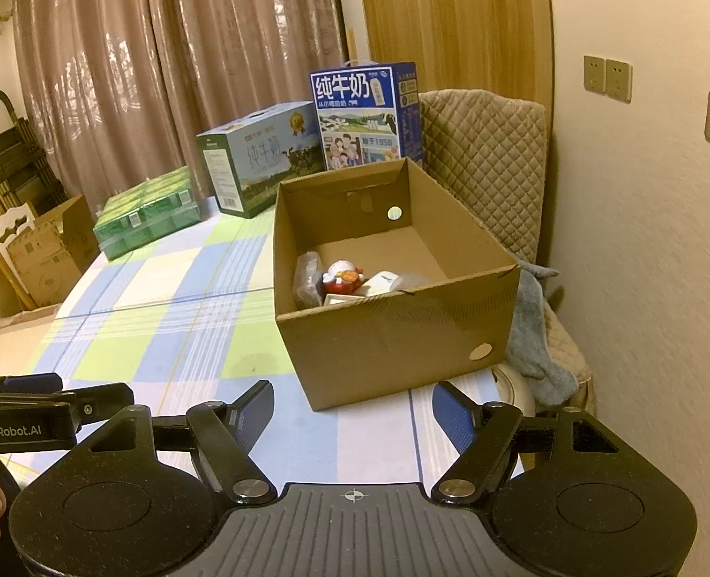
What is the distance between the quilted chair at (486, 162) and the grey cloth at (535, 331), measured point to point in mm? Tell me briefly.
Around 436 millimeters.
From where this photo was taken, how far away is the grey cloth at (535, 331) in mm? Tell me briefly.
745 millimeters or so.
Pick the farther one: the open brown cardboard box at (392, 340) or the quilted chair at (486, 162). Answer in a sentence.
The quilted chair is further away.
does the spot at pixel (504, 341) sit further than 710 millimeters away from the lens
Answer yes or no.
no
Between the spot at pixel (513, 386) and the spot at pixel (562, 145), what's closest to the camera? Answer in a sentence.
It looks like the spot at pixel (513, 386) is nearer.
